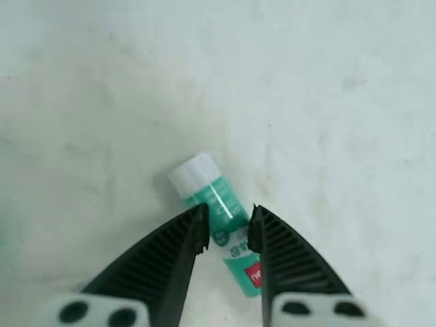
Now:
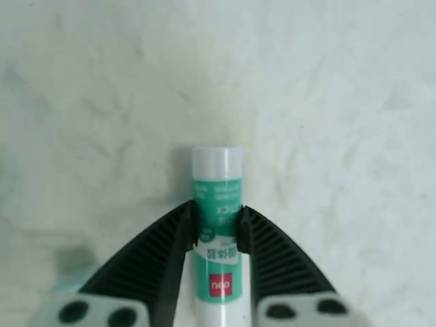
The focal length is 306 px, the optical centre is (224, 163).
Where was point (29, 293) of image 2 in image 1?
out of view
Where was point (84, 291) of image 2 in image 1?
on the gripper
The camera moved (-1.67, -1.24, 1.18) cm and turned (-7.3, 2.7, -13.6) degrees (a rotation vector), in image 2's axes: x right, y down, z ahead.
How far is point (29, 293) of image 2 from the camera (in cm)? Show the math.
In image 1: out of view, so can't triangulate
Estimated depth ~ 15.5 cm
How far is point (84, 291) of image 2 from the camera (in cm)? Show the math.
In image 1: it moves with the camera, so can't triangulate
Estimated depth ~ 8.8 cm
